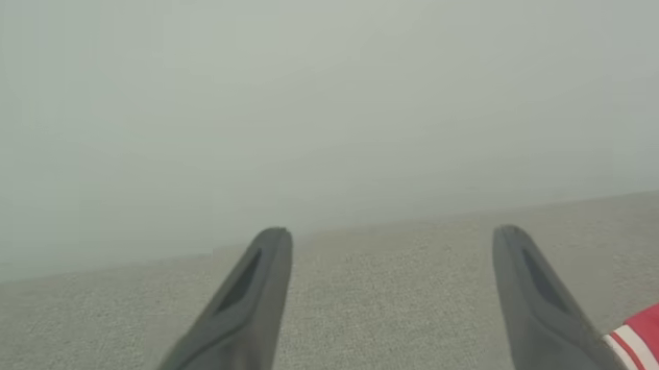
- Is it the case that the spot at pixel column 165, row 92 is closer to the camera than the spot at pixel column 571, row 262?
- No.
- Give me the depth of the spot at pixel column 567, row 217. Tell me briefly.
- Roughly 0.436 m from the viewpoint.
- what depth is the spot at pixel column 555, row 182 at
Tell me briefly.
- Estimated at 0.668 m.
